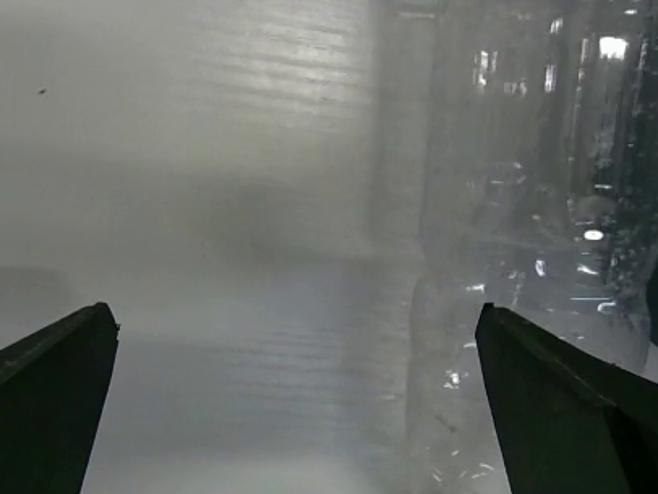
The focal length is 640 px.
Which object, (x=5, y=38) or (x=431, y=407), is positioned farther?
(x=431, y=407)

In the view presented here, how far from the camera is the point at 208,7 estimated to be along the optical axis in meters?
0.162

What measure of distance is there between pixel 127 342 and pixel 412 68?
11.2 centimetres

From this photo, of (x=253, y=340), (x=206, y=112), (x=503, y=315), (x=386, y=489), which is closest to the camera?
(x=503, y=315)

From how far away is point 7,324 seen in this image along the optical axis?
0.553 feet

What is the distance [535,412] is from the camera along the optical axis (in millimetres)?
111

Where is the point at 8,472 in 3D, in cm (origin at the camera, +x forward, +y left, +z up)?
(10.0, 5.1, -3.6)

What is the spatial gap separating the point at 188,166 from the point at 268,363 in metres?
0.064

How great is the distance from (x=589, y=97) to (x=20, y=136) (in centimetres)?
15.2

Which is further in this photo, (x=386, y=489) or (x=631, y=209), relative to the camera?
(x=386, y=489)

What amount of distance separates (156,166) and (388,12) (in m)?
0.076

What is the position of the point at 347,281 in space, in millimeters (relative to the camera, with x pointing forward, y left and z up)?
(192, -6, -10)

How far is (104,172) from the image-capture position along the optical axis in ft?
0.543

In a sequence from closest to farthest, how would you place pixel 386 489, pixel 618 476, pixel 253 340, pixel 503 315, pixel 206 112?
1. pixel 618 476
2. pixel 503 315
3. pixel 206 112
4. pixel 253 340
5. pixel 386 489

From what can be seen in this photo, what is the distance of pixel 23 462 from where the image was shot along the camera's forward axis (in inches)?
4.15

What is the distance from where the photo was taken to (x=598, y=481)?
86mm

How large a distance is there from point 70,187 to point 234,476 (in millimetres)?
102

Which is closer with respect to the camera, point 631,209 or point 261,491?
point 631,209

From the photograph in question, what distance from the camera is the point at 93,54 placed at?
0.158 m

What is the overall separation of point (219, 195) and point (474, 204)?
0.073m

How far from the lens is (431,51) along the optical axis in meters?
0.181

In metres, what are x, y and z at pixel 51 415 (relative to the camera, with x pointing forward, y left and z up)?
(0.116, 0.051, -0.031)

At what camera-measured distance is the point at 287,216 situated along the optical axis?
18.2cm
